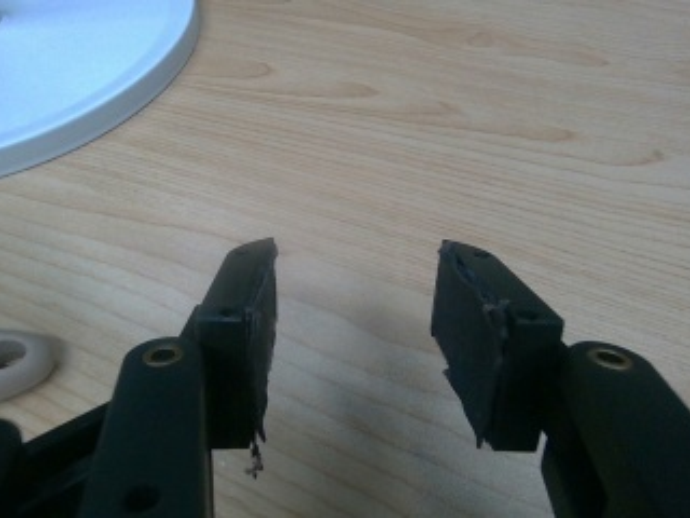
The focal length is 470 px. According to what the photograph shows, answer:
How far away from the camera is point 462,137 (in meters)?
0.195

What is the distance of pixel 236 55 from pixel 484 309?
19.6 centimetres

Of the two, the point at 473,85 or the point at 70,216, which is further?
the point at 473,85

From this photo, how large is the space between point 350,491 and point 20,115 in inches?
7.38

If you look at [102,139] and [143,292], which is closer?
[143,292]

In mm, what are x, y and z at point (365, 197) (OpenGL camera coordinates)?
(7, 23, -175)

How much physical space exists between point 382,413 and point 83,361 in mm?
89

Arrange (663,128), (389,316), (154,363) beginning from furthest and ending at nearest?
(663,128)
(389,316)
(154,363)

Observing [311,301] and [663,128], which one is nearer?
[311,301]

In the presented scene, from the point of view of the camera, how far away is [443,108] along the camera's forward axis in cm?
20.5

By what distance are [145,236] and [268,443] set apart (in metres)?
0.084

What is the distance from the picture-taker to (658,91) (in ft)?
0.708

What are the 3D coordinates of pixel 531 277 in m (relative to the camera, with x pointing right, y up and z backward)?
(0.060, -0.006, -0.158)

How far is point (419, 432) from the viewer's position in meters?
0.128

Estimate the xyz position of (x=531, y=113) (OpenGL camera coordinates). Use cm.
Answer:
(7.9, 6.2, -20.5)

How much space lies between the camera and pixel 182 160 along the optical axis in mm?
182

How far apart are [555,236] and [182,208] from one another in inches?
5.23

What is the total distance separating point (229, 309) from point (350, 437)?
67 mm

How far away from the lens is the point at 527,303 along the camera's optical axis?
78 mm

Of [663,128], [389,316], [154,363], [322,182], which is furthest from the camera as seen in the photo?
[663,128]

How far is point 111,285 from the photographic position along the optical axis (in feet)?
0.489

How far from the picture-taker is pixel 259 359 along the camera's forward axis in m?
0.081

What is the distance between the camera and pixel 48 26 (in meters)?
0.217
